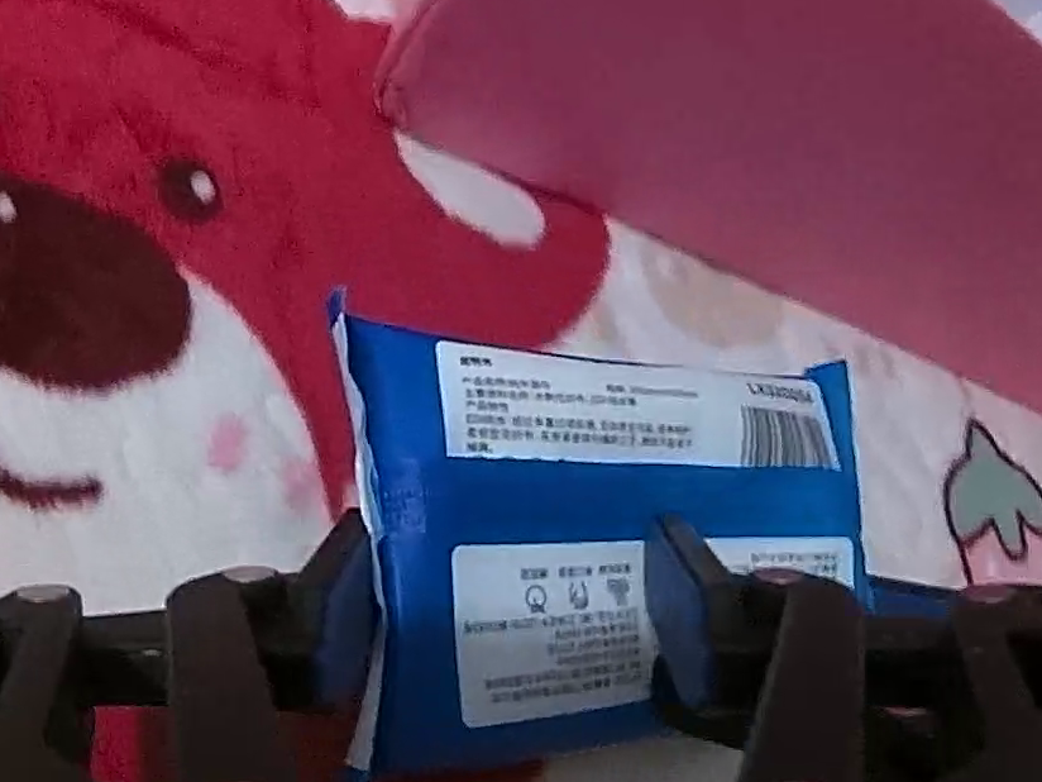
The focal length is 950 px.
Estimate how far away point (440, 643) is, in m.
0.137
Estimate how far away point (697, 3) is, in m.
0.171
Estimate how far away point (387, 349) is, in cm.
15.1
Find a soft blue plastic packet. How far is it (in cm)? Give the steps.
Position in the image: (603, 534)
Opposite edges: (600, 360), (615, 743)
Apparent span = √((615 − 600)² + (743 − 360)²) = 383 px
Real span ≈ 6.6 cm
Distance from the camera = focal length × real span / apparent span = 950 × 6.6 / 383 = 16.4 cm
